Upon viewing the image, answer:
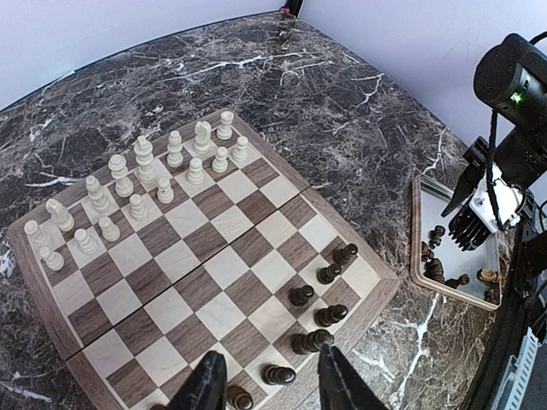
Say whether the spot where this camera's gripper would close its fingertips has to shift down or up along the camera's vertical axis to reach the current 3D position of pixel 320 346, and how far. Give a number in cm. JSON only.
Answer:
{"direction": "down", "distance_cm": 4.1}

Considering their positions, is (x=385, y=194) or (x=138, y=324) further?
(x=385, y=194)

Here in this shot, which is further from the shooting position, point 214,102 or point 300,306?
point 214,102

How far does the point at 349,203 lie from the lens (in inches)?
13.57

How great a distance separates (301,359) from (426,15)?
659 millimetres

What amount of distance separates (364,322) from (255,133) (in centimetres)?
23.3

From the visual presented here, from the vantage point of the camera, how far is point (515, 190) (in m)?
0.220

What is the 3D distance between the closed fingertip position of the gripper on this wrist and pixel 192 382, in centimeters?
3.3

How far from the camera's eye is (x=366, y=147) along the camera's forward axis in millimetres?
405

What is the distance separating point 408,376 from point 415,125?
1.361ft

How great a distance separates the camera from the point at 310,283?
0.255 meters

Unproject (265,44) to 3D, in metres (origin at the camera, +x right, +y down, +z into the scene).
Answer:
(-0.001, -0.304, 0.496)

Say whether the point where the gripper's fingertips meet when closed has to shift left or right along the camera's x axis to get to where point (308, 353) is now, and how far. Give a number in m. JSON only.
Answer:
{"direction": "right", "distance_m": 0.033}

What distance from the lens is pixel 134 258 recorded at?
0.753ft

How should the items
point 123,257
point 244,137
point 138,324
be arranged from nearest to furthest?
point 138,324 < point 123,257 < point 244,137

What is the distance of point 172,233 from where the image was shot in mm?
250

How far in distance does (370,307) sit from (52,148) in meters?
0.398

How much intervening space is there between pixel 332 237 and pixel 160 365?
0.639 ft

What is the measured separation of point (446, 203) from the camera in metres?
0.387

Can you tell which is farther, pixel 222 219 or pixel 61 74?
pixel 61 74

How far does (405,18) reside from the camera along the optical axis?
1.639 ft

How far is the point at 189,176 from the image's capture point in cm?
27.5

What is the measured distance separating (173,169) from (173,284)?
0.117 m

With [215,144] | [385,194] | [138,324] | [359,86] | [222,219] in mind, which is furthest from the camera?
[359,86]

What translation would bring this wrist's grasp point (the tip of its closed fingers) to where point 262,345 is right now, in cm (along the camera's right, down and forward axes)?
(-0.5, 5.8, 12.6)

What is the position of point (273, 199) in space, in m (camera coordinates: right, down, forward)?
(0.007, -0.007, 0.291)

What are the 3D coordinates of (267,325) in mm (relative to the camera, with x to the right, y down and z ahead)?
(1, 97, 228)
